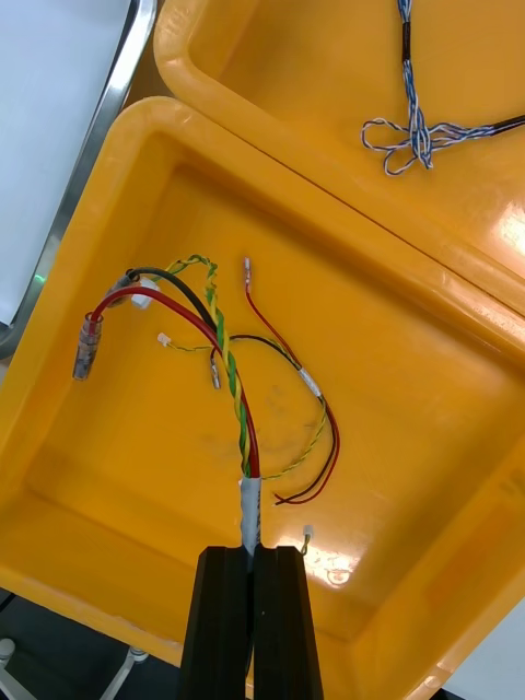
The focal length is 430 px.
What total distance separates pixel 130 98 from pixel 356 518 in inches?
12.79

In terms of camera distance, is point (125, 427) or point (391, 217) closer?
point (391, 217)

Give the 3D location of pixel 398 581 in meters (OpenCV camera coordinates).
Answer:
(0.118, 0.187, 0.346)

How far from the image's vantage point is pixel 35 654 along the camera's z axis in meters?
1.365

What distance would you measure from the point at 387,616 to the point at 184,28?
16.21 inches

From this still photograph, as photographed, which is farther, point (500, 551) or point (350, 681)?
point (350, 681)

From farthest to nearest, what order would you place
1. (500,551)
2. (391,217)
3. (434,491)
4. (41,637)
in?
(41,637) > (434,491) > (500,551) > (391,217)

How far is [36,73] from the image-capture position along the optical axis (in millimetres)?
249

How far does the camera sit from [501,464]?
12.36 inches

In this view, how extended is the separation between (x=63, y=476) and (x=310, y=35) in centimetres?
33.5

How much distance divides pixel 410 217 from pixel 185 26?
0.133 meters

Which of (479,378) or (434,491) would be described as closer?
(479,378)

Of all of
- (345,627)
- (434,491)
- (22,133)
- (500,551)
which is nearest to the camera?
(22,133)

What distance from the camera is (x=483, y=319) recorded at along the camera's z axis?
22.3 cm

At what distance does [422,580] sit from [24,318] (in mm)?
349

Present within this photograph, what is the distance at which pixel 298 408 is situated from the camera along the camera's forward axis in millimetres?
305

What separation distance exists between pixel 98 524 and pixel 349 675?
0.229m

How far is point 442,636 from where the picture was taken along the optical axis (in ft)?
0.955

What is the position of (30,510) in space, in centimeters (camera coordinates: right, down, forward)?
(-16.4, 11.8, 31.5)

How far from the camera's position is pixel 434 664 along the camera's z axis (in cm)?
28.6

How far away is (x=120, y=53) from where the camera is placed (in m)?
0.240

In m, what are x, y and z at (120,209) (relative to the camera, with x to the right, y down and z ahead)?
(-0.067, -0.071, 0.218)

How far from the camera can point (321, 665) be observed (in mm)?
334
